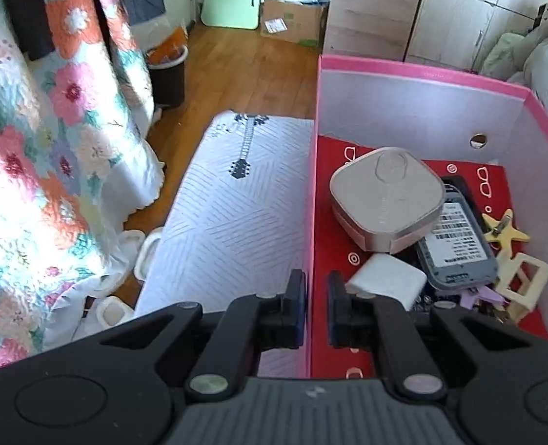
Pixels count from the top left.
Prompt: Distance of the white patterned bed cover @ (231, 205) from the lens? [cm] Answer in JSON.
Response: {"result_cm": 32}

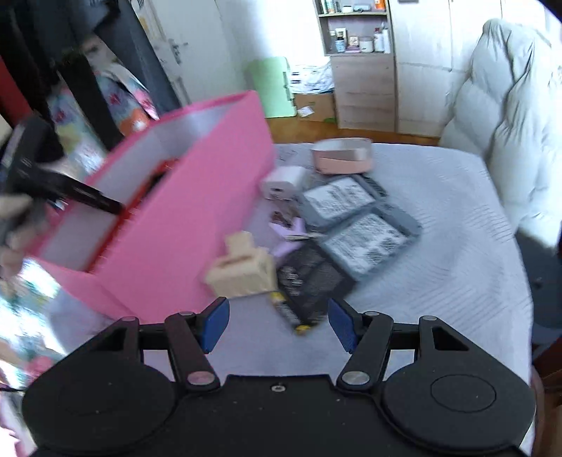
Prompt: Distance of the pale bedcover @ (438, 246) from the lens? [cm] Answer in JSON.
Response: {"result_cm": 20}

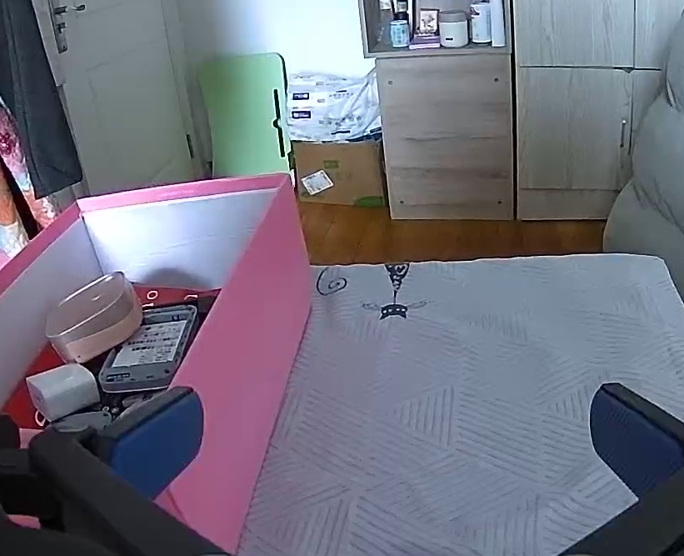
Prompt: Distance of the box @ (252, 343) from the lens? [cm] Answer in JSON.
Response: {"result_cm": 36}

